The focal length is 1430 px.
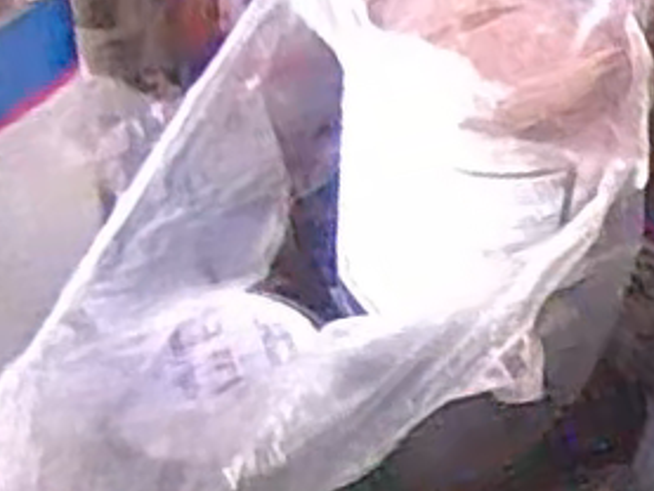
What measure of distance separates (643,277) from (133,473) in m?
0.247

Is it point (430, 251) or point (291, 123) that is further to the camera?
point (291, 123)

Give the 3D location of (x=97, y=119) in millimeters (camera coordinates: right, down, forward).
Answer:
(-78, -43, 504)

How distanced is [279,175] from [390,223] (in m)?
0.094

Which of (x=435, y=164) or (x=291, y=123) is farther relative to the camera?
(x=291, y=123)

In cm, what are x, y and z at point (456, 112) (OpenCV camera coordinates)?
(4.2, -4.3, 46.6)

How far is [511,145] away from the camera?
478mm

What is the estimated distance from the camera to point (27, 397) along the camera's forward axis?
1.618ft

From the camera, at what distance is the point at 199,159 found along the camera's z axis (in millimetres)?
554

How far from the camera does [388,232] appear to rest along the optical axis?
0.540 m

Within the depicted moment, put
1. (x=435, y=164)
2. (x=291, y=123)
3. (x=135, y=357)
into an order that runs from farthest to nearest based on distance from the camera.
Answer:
(x=291, y=123) > (x=135, y=357) > (x=435, y=164)

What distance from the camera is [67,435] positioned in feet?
1.685

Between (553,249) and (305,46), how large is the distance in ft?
0.502

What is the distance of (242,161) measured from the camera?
584 mm

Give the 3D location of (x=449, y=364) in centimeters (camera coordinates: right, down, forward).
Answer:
(4.1, 4.0, 47.7)

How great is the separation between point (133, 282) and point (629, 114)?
0.192 meters

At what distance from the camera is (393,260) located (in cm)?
55.0

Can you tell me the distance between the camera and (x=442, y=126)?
1.560ft

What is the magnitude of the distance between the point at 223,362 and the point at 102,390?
0.079 meters

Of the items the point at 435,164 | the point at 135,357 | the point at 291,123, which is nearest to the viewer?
the point at 435,164

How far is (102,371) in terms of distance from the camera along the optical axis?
0.528 metres

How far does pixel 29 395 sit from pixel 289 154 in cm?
18.3
